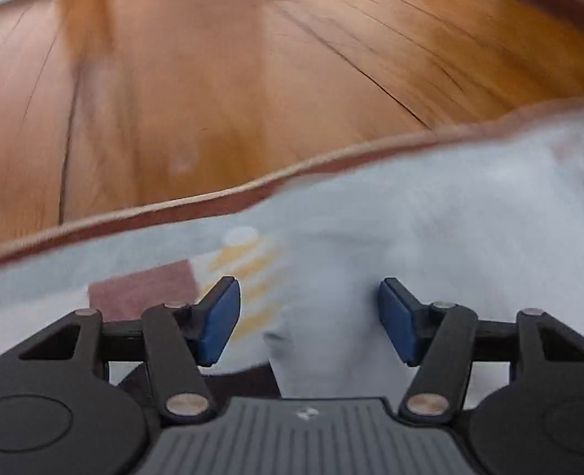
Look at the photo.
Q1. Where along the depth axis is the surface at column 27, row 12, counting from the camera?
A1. 82.7 cm.

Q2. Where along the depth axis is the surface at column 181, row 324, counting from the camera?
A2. 9.6 cm.

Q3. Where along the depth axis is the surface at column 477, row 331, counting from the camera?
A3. 8.9 cm.

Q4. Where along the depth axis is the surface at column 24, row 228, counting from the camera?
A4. 31.4 cm.

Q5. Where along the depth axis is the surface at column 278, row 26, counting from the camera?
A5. 62.4 cm.

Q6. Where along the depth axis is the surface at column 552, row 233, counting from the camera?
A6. 29.2 cm.

